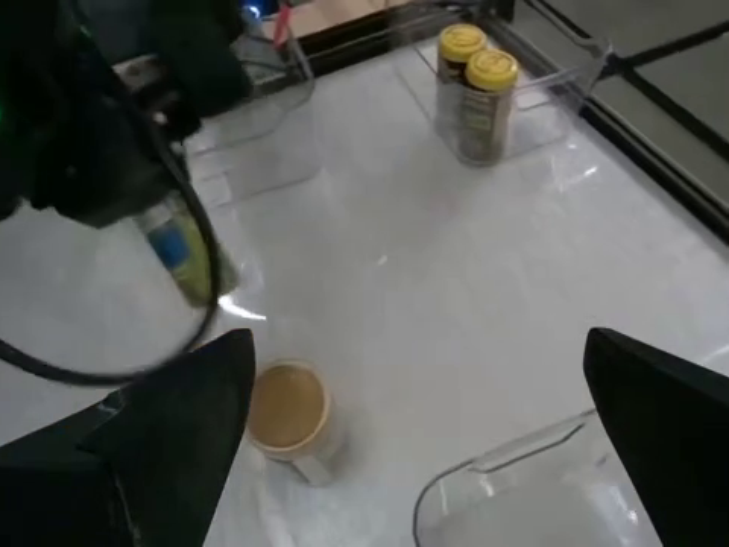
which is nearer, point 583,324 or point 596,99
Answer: point 583,324
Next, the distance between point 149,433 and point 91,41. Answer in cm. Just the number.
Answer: 25.1
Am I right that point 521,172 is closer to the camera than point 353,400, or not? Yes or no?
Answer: no
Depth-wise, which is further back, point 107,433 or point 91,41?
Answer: point 91,41
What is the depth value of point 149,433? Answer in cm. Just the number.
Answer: 6.7
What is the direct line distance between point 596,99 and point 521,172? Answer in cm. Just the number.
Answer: 14.4
